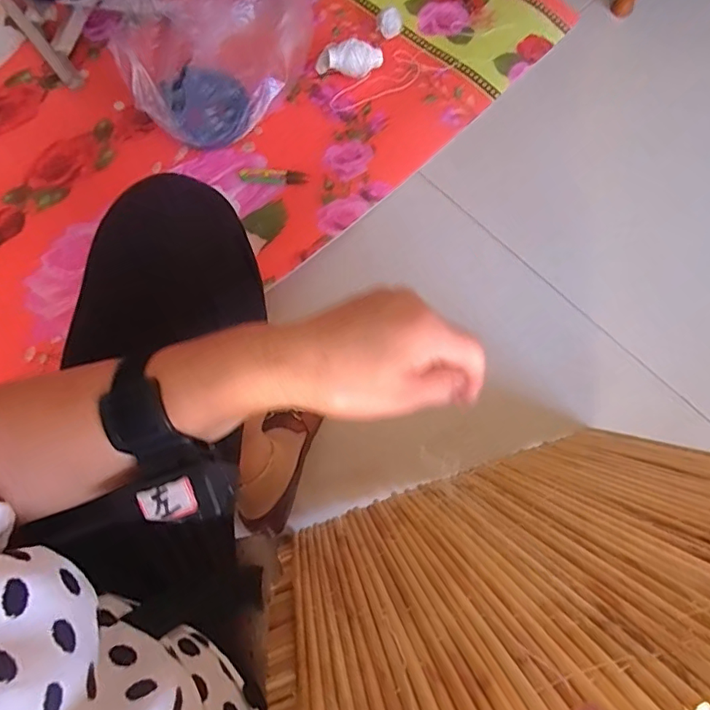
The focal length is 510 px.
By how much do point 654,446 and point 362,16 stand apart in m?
0.995

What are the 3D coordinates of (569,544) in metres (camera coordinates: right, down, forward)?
(0.181, 0.160, 0.431)

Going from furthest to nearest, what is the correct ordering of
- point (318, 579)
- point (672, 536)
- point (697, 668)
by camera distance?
point (318, 579)
point (672, 536)
point (697, 668)

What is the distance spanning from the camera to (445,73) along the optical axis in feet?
3.233

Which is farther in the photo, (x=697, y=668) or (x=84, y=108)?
(x=84, y=108)

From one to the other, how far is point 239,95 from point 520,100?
0.520 metres

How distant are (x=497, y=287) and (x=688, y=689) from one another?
669mm

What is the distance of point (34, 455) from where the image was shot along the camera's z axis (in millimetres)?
288

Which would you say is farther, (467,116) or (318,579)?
(467,116)

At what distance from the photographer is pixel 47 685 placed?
0.222 metres

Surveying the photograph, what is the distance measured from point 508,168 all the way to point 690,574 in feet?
2.416

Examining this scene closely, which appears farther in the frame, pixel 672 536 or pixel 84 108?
pixel 84 108

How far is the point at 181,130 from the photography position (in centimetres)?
88.2

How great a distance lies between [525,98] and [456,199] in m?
0.257

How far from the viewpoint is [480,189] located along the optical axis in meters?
0.889

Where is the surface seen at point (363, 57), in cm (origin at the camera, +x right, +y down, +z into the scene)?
(1.6, -55.7, 95.7)

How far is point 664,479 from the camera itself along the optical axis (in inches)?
19.82

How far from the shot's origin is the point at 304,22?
1.004m

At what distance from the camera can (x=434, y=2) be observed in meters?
1.053

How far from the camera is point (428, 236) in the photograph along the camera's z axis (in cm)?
86.8

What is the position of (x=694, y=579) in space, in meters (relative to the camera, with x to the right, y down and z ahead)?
(0.225, 0.149, 0.339)

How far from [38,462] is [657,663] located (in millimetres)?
364

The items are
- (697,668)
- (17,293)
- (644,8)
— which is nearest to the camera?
(697,668)
